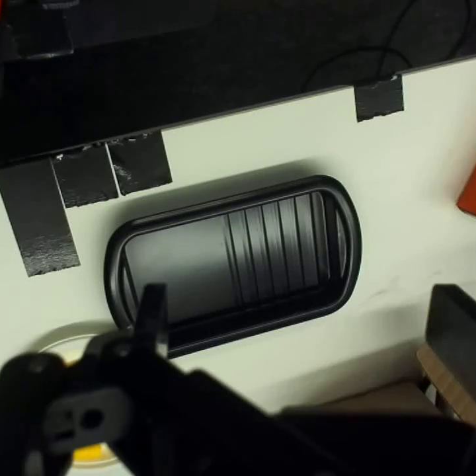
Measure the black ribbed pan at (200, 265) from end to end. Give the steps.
Physical span ≈ 25.6 cm
Edge pixels: (106, 300), (360, 238)
Apparent span = √((360 - 106)² + (300 - 238)²) = 261 px
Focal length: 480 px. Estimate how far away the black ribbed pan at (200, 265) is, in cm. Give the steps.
Depth = focal length · physical span / apparent span = 480 · 25.6 / 261 = 47.1 cm
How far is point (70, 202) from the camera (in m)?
0.44
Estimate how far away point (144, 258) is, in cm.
46.9
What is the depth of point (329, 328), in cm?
55.6
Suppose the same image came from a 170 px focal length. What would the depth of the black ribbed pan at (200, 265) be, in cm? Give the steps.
Depth = focal length · physical span / apparent span = 170 · 25.6 / 261 = 16.7 cm
